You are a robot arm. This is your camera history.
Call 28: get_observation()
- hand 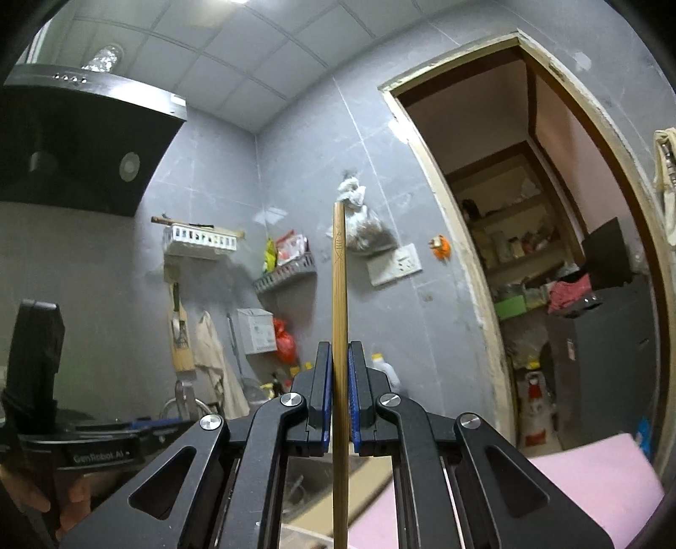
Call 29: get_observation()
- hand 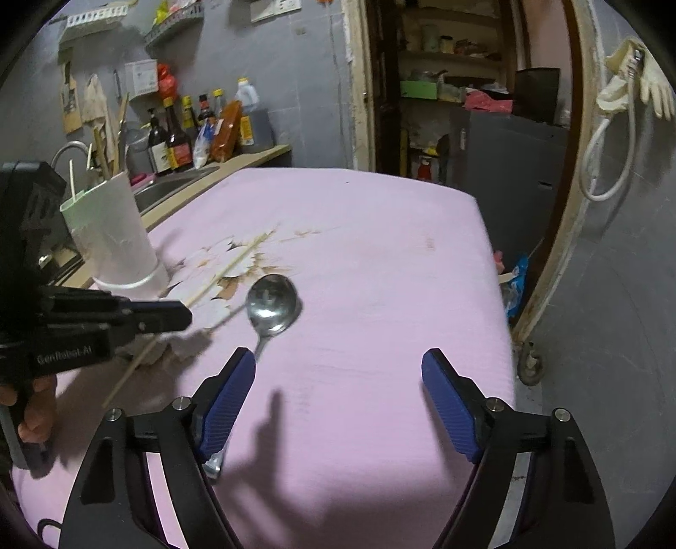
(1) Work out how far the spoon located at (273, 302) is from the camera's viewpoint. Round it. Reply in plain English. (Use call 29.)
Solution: The camera is separated from the spoon located at (273, 302) by 18 cm.
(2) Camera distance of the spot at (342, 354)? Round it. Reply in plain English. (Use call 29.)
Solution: The camera's distance to the spot at (342, 354) comes out to 16 cm.
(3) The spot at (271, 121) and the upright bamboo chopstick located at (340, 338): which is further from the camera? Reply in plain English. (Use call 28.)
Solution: Of the spot at (271, 121) and the upright bamboo chopstick located at (340, 338), the more distant from the viewpoint is the spot at (271, 121).
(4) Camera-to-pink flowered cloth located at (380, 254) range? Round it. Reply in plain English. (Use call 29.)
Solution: The pink flowered cloth located at (380, 254) has a depth from the camera of 24 cm.
